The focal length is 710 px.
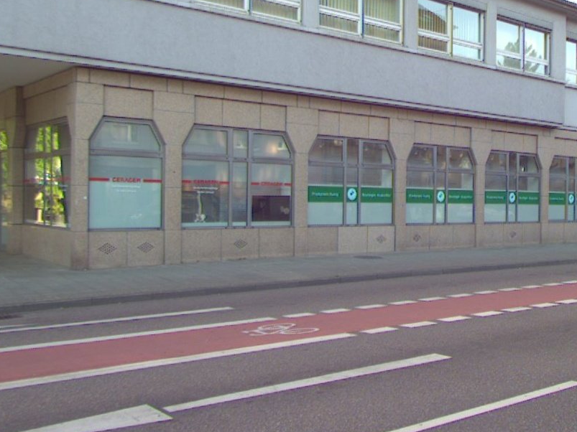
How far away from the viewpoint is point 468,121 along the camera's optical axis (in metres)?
21.3

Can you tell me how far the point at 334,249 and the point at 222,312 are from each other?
8466 millimetres

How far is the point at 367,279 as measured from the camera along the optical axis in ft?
47.9

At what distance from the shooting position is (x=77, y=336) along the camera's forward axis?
8.87 metres

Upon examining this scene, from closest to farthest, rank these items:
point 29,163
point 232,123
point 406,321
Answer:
point 406,321, point 232,123, point 29,163

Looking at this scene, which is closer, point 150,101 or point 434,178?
point 150,101

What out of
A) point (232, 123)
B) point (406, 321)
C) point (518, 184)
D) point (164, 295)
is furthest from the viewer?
point (518, 184)

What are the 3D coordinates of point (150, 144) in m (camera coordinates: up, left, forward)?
(1.50, 2.93, 15.97)

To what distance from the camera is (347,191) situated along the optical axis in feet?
61.9

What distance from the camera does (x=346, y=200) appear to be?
1890 cm

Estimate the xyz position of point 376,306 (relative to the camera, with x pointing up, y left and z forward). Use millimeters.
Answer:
(-1323, -1353, 10746)

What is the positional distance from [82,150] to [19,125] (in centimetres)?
393

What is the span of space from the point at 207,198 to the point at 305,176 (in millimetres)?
2455

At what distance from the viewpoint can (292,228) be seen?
58.6ft

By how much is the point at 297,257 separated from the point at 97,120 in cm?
538

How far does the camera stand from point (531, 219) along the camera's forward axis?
23.3m

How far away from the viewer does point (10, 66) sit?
51.2ft

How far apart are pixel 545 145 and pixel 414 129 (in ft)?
20.4

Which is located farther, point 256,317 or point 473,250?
point 473,250

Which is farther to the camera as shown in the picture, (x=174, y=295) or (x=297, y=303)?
(x=174, y=295)

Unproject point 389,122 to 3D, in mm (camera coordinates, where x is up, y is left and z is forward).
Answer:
(2511, -2823, 19574)

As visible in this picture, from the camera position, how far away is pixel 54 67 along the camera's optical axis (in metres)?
15.7

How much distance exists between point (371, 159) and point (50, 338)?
12653mm
